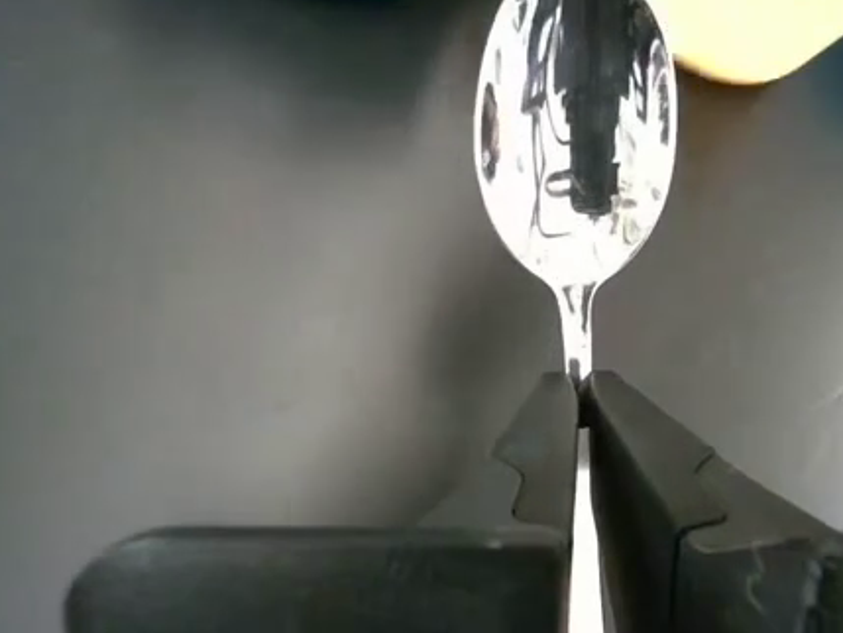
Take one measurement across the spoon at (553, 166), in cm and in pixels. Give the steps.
True size ≈ 3.3 cm
Edges: (476, 166), (673, 166)
Apparent size = 673 − 476 = 197 px
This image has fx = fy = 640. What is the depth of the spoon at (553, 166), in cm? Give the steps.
Depth = focal length × true size ÷ apparent size = 640 × 3.3 ÷ 197 = 10.7 cm
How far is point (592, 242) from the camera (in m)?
0.11
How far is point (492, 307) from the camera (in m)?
0.19
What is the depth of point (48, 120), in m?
0.18
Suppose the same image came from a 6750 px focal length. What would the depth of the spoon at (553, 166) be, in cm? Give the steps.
Depth = focal length × true size ÷ apparent size = 6750 × 3.3 ÷ 197 = 113.1 cm
